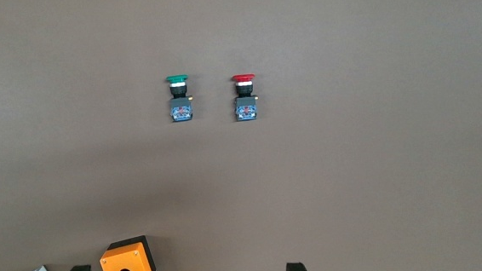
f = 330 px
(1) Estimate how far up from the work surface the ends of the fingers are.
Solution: Approx. 17.6 inches.
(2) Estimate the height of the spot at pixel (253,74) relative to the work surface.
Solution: Approx. 0.7 inches.
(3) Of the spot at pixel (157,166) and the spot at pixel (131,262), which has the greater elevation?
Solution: The spot at pixel (131,262).
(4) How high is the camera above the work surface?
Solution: Approx. 23.5 inches.
